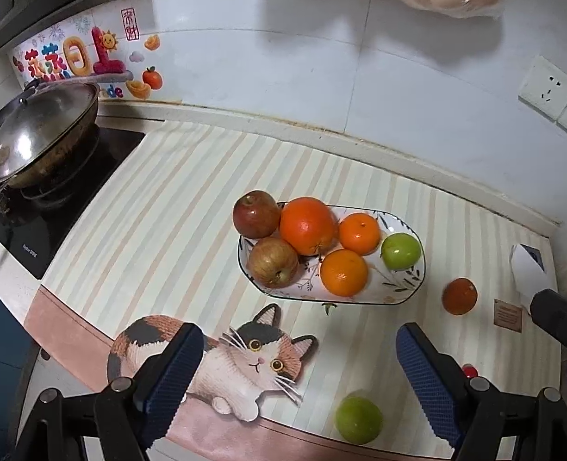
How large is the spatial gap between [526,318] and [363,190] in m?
0.396

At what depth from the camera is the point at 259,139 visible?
1.847 feet

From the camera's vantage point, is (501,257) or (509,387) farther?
(501,257)

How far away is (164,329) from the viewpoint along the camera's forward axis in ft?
1.159

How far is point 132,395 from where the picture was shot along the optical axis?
0.215 feet

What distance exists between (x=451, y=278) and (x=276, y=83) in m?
0.455

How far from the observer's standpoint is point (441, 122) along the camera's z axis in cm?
40.7

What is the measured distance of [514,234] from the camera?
451mm

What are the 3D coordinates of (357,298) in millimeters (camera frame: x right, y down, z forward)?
(98, 90, 363)

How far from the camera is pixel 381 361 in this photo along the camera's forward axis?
0.332m

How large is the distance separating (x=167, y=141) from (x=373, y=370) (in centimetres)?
58.3

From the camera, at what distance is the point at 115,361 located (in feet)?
1.054

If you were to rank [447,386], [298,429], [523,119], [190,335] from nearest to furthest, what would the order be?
[447,386], [190,335], [298,429], [523,119]

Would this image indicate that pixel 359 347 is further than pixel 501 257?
No

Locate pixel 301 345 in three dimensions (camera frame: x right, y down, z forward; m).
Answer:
(0.023, 0.148, 0.347)

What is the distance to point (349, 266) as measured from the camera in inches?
13.61

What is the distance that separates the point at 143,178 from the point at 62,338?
333 mm
